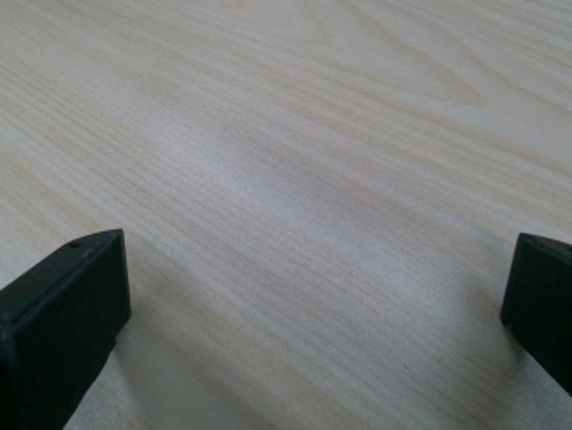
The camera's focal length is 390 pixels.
(1) In terms of distance from the camera, does pixel <221, 210> exceed pixel <150, 17>? True or false?
Solution: False.
(2) Would pixel <298, 134> be farther from the viewpoint than pixel <556, 38>? True or false?
Solution: False.
(3) In this picture, how far from the camera is pixel <262, 47>?
Solution: About 0.140 m.
